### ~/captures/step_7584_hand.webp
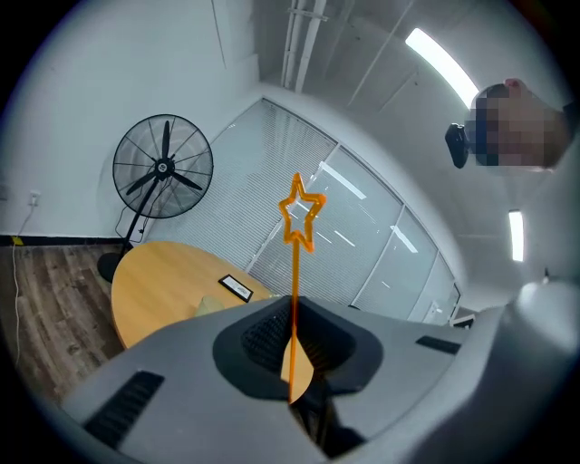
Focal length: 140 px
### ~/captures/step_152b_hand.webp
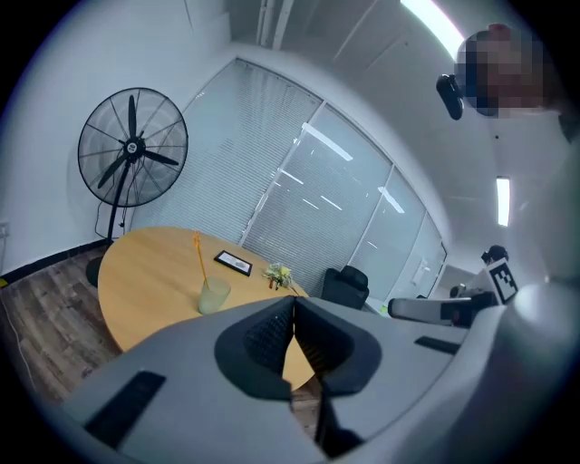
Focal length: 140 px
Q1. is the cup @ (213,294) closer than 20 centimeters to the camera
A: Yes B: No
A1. B: No

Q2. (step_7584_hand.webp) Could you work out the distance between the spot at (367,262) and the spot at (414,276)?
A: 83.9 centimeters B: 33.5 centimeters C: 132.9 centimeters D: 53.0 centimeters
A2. A: 83.9 centimeters

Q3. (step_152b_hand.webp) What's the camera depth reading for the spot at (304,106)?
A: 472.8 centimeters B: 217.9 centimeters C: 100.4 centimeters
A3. C: 100.4 centimeters

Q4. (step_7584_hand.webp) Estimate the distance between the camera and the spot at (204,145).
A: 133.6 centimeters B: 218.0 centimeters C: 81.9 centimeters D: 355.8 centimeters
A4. C: 81.9 centimeters

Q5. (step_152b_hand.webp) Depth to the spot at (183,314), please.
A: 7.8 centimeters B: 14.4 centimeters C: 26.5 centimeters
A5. C: 26.5 centimeters

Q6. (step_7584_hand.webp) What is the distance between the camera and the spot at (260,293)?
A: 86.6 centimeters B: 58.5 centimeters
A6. A: 86.6 centimeters

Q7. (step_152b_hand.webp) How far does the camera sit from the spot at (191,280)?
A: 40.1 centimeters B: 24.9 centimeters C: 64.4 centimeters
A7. A: 40.1 centimeters

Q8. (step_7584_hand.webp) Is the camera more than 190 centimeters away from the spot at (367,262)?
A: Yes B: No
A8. B: No

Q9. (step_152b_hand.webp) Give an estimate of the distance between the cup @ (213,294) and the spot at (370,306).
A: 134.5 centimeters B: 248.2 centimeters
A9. A: 134.5 centimeters

